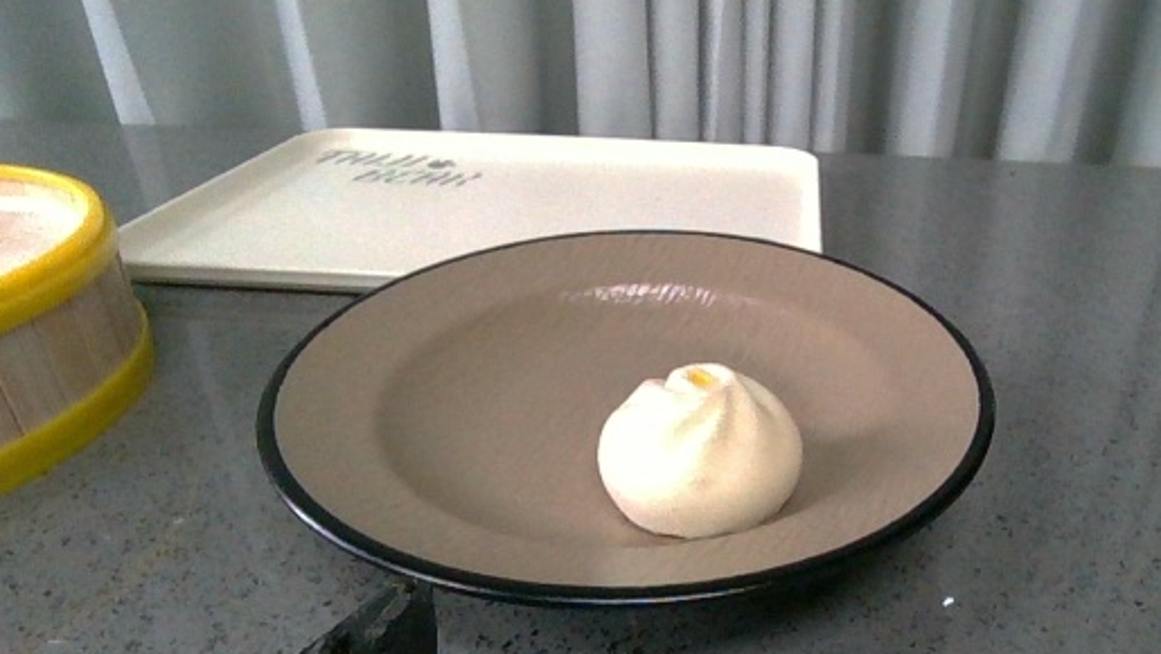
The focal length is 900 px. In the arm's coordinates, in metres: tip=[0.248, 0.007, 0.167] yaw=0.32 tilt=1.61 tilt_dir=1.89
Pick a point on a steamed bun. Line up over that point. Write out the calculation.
Steamed bun: at (699, 452)
Going straight down, the gripper lands: below the image
Error right in the image ≈ -0.012 m
Error up in the image ≈ 0.125 m
Image right, in the arm's axes = (cos(yaw), sin(yaw)) = (cos(0.32), sin(0.32)) = (0.949, 0.315)
Image up, in the arm's axes = (-sin(yaw), cos(yaw)) = (-0.315, 0.949)
Move = error right × image right + error up × image up = -0.012 × (0.949, 0.315) + 0.125 × (-0.315, 0.949) = (-0.051, 0.115) m
New position = tip + move = (0.248, 0.007) + (-0.051, 0.115) = (0.197, 0.122) m
Length of the move = √((-0.051)² + 0.115²) = 0.126 m
Lined up to begin with (within 0.02 m)? 0.126 ≥ 0.02, so no
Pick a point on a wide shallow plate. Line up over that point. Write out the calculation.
Wide shallow plate: at (415, 409)
Going straight down, the gripper lands: below the image
Error right in the image ≈ -0.109 m
Error up in the image ≈ 0.188 m
Image right, in the arm's axes = (cos(yaw), sin(yaw)) = (cos(0.32), sin(0.32)) = (0.949, 0.315)
Image up, in the arm's axes = (-sin(yaw), cos(yaw)) = (-0.315, 0.949)
Move = error right × image right + error up × image up = -0.109 × (0.949, 0.315) + 0.188 × (-0.315, 0.949) = (-0.163, 0.144) m
New position = tip + move = (0.248, 0.007) + (-0.163, 0.144) = (0.085, 0.151) m
Length of the move = √((-0.163)² + 0.144²) = 0.217 m
Lined up to begin with (within 0.02 m)? 0.217 ≥ 0.02, so no
